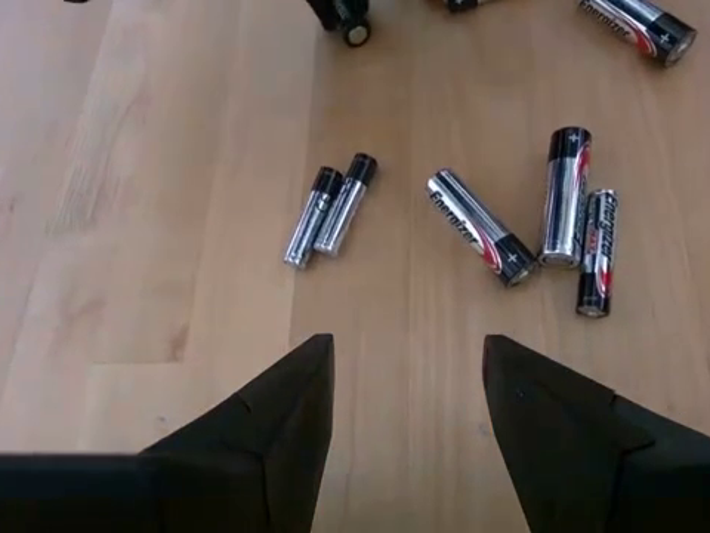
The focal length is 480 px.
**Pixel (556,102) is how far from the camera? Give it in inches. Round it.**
Roughly 7 inches from the viewpoint.

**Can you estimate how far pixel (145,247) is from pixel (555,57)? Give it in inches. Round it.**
Approximately 8 inches.

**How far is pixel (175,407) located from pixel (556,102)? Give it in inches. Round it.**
It's about 8 inches.

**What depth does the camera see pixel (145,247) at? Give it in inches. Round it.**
9 inches.

